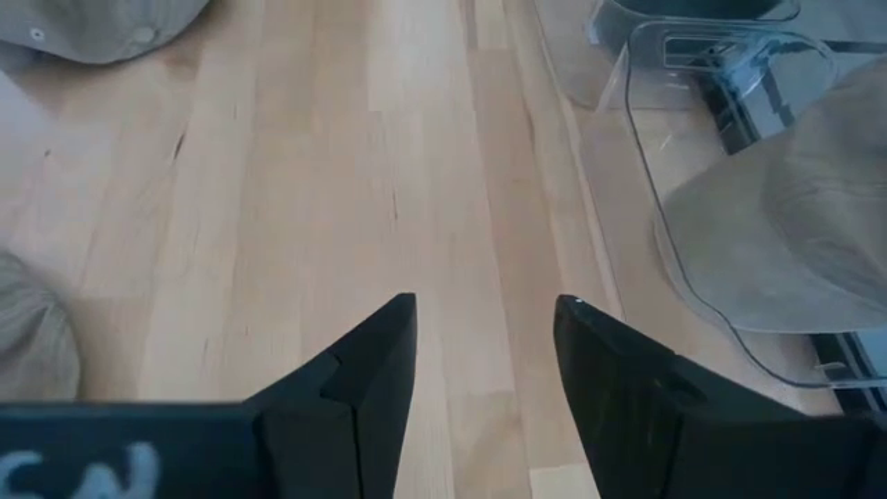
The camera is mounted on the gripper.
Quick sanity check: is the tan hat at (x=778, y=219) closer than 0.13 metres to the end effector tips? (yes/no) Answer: no
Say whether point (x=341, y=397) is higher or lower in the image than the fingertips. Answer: lower
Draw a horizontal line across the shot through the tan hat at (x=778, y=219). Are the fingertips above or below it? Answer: below
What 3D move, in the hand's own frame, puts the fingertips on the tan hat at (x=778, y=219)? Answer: right: 0.209 metres, down: 0.029 metres, forward: 0.185 metres
